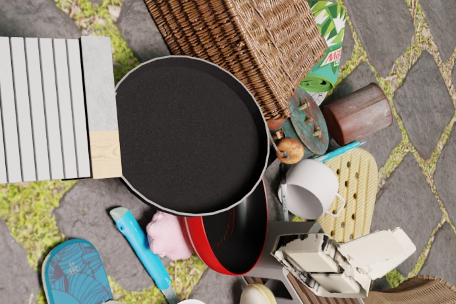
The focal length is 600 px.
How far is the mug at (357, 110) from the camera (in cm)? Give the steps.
Opposite edges: (328, 130), (388, 101)
Actual size parallel to the image plane ≈ 12.8 cm
Size in pixels = √((388 − 328)² + (130 − 101)²) = 67 px
Distance from the camera = focal length × actual size ÷ size in pixels = 600 × 12.8 ÷ 67 = 114.6 cm
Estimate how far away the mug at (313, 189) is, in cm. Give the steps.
Opposite edges: (283, 202), (344, 202)
Actual size parallel to the image plane ≈ 10.7 cm
Size in pixels = 344 − 283 = 61 px
Distance from the camera = focal length × actual size ÷ size in pixels = 600 × 10.7 ÷ 61 = 105.2 cm
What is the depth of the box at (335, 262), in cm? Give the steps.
Opposite edges: (272, 255), (415, 247)
Actual size parallel to the image plane ≈ 20.6 cm
Size in pixels = √((415 − 272)² + (255 − 247)²) = 143 px
Distance from the camera = focal length × actual size ÷ size in pixels = 600 × 20.6 ÷ 143 = 86.4 cm
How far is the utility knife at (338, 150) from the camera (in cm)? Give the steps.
Opposite edges: (315, 160), (365, 141)
Actual size parallel to the image plane ≈ 9.7 cm
Size in pixels = √((365 − 315)² + (160 − 141)²) = 53 px
Distance from the camera = focal length × actual size ÷ size in pixels = 600 × 9.7 ÷ 53 = 109.8 cm
